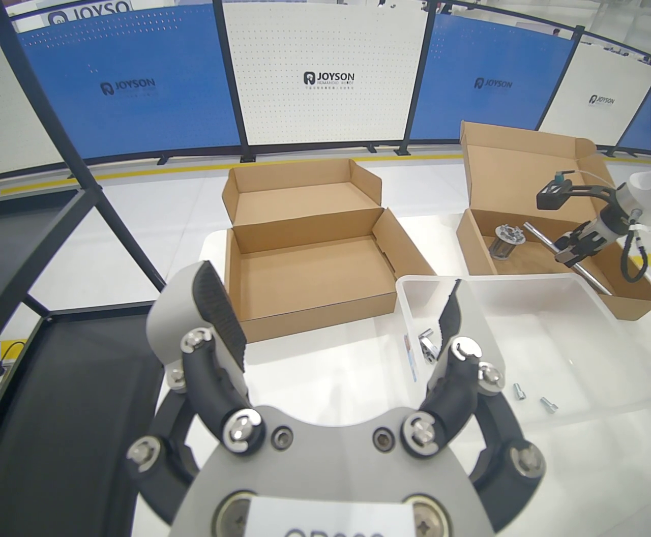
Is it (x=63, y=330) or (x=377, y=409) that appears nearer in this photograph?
(x=377, y=409)

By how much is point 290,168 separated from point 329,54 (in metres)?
1.576

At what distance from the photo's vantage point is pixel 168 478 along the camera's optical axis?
6.1cm

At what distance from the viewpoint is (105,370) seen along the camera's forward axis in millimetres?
514

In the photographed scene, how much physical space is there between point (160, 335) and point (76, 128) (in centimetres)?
254.7

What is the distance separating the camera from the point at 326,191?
62.5cm

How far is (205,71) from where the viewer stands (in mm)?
1561

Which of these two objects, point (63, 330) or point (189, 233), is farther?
point (189, 233)

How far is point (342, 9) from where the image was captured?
1456 millimetres

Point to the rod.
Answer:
(546, 242)

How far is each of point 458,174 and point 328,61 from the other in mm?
1365

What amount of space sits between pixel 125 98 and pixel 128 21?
0.463 m

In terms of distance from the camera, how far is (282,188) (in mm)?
640

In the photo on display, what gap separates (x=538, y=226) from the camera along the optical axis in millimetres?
526

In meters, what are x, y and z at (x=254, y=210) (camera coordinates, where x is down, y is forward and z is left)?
(-0.131, 0.547, 0.148)

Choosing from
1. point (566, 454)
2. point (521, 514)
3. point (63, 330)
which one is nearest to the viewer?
point (521, 514)

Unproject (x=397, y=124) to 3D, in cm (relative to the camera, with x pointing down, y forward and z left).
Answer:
(-122.2, 203.0, -65.4)

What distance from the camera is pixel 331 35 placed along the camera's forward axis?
154.5cm
